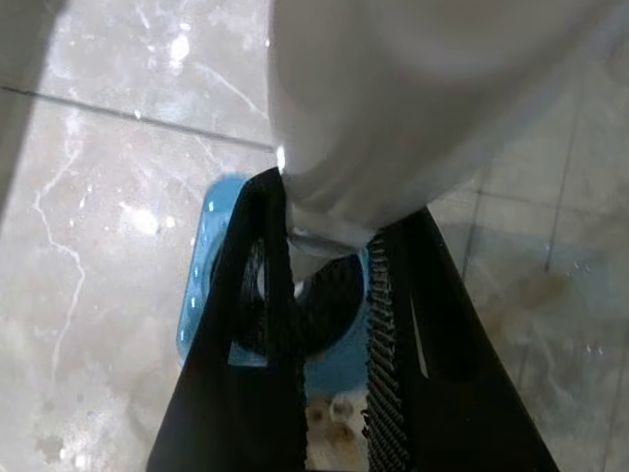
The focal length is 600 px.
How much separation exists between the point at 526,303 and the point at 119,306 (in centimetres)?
32.2

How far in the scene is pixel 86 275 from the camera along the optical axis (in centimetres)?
45.7

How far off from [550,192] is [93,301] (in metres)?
0.374

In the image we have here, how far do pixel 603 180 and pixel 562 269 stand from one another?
8.1cm

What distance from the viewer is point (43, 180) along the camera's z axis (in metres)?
0.454

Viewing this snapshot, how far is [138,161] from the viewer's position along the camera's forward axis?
46.2cm

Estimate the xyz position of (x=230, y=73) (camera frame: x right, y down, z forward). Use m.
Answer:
(-0.068, -0.130, 0.469)

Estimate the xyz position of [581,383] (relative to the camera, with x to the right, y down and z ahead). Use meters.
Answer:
(0.213, 0.117, 0.503)

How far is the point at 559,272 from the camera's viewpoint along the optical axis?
50.0 cm

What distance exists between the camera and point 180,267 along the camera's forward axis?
46.0cm

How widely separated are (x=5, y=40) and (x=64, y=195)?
13.3 centimetres

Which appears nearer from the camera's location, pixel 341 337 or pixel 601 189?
pixel 341 337

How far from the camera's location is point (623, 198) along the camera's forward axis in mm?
509

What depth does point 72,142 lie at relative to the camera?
0.457 metres

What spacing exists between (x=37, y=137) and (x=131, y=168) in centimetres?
7.8

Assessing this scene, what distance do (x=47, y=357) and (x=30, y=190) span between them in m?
0.130

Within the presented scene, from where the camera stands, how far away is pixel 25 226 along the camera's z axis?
451 mm

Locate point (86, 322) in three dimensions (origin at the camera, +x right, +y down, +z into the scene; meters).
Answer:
(-0.178, 0.067, 0.456)

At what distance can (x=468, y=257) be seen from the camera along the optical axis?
48.7cm
